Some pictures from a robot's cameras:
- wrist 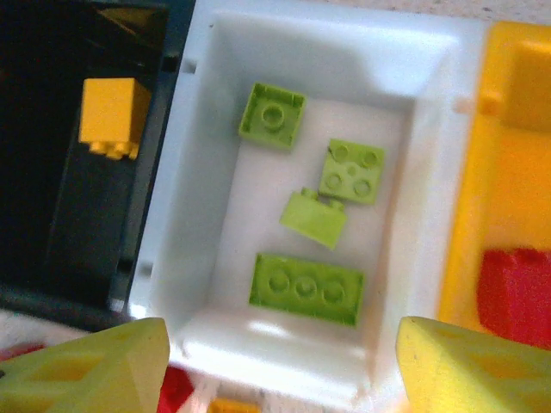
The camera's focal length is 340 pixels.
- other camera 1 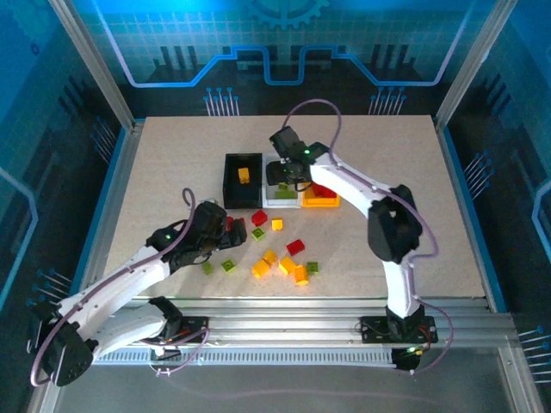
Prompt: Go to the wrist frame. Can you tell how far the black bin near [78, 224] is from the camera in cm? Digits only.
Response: 23

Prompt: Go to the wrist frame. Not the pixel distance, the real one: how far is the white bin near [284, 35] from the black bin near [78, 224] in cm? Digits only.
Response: 18

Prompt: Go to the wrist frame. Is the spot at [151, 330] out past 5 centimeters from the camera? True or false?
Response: True

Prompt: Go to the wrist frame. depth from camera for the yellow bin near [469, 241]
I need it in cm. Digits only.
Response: 12

